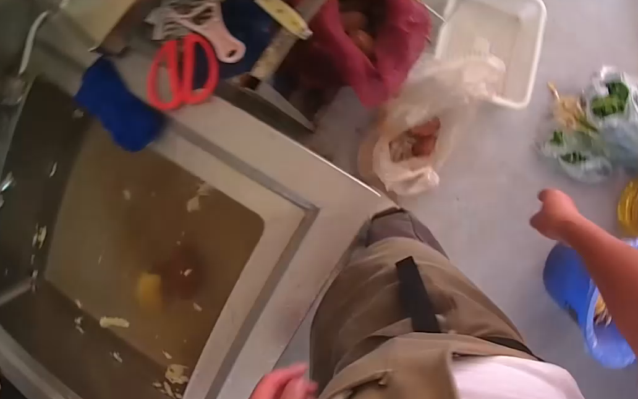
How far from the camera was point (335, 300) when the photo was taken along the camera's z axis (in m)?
0.70

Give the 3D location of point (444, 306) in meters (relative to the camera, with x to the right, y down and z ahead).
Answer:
(0.158, 0.134, 0.452)

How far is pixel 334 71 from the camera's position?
105.5cm

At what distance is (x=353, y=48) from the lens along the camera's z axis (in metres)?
0.86

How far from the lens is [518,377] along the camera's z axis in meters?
0.27

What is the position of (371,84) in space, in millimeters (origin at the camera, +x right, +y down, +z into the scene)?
(124, -290, 926)

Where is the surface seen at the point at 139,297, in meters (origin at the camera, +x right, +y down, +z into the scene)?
(-0.363, 0.181, 0.680)

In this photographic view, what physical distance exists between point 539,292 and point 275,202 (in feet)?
3.94

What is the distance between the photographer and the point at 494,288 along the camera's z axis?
1237 mm

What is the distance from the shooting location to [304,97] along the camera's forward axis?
122.2 centimetres

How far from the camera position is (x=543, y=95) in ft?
3.89

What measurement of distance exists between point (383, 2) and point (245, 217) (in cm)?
68.3

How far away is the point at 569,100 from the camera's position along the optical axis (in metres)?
1.07

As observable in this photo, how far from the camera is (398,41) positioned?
90.3 cm
